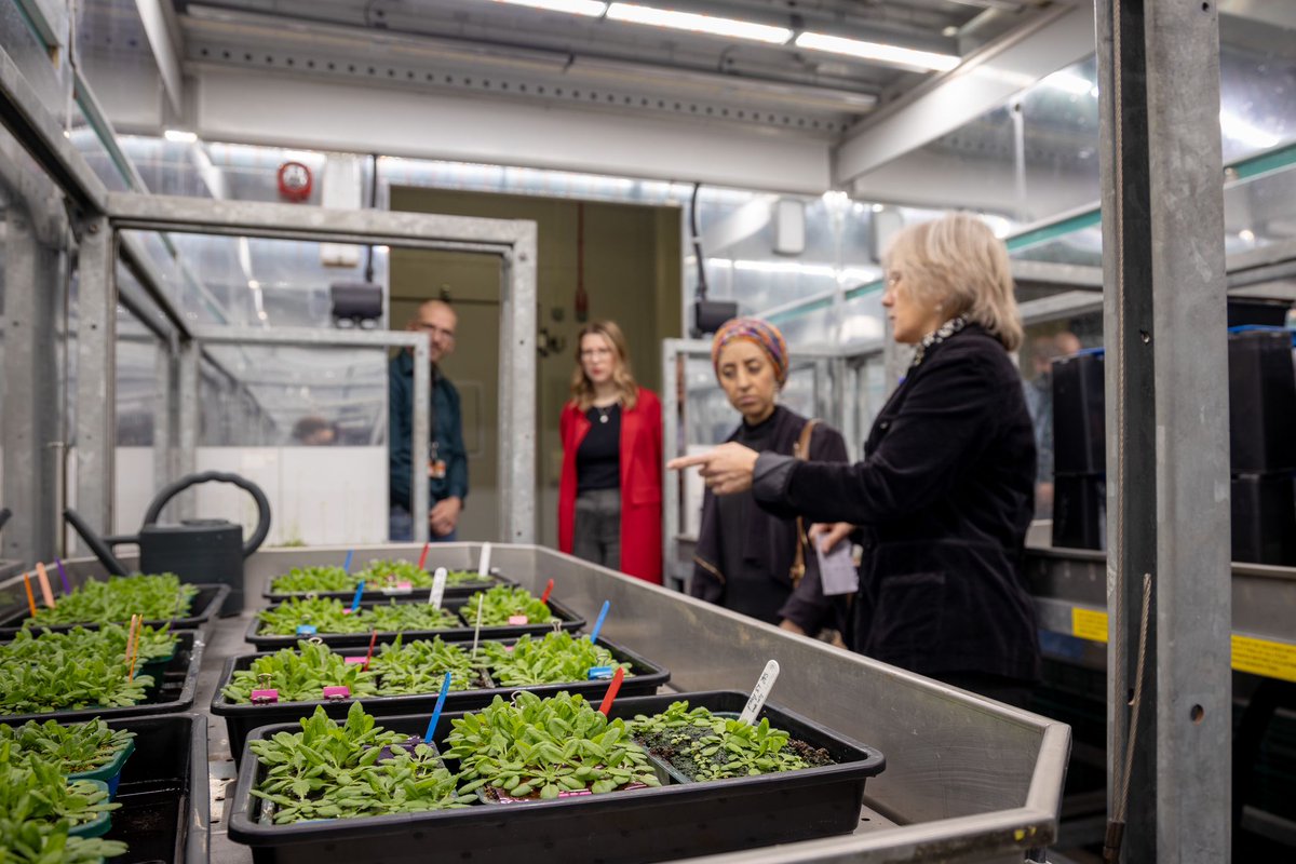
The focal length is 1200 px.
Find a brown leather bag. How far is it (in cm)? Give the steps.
Location: (801, 531)
Edges: (795, 586), (808, 420)
Size in pixels = sqrt((808 - 795)^2 + (586 - 420)^2) = 167 px
Actual size ≈ 42.8 cm
Depth = focal length * actual size / size in pixels = 1200 * 42.8 / 167 = 307.5 cm
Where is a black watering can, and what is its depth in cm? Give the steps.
Location: (188, 539)
Edges: (69, 524), (264, 539)
Size in pixels = sqrt((264 - 69)^2 + (539 - 524)^2) = 196 px
Actual size ≈ 38.4 cm
Depth = focal length * actual size / size in pixels = 1200 * 38.4 / 196 = 235.1 cm
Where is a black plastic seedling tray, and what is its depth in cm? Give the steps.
Location: (414, 705)
Edges: (215, 713), (666, 674)
Size in pixels = sqrt((666 - 215)^2 + (713 - 674)^2) = 453 px
Actual size ≈ 59.5 cm
Depth = focal length * actual size / size in pixels = 1200 * 59.5 / 453 = 157.6 cm
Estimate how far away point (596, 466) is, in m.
4.295
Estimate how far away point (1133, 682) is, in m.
1.437
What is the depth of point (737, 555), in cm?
315.5
